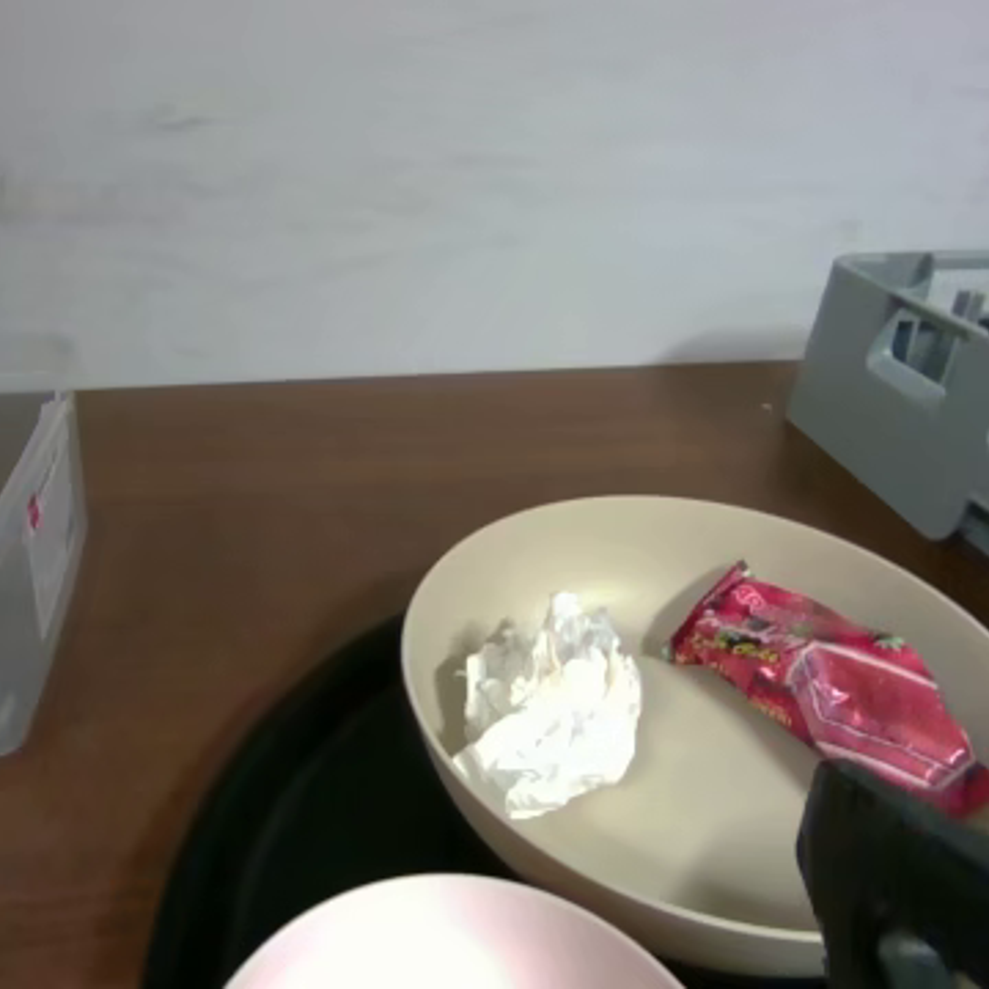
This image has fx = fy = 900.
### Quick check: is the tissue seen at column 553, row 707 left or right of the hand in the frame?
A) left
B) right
B)

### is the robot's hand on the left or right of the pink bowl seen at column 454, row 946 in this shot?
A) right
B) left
B)

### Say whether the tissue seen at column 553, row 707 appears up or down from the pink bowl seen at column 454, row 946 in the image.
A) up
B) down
A)

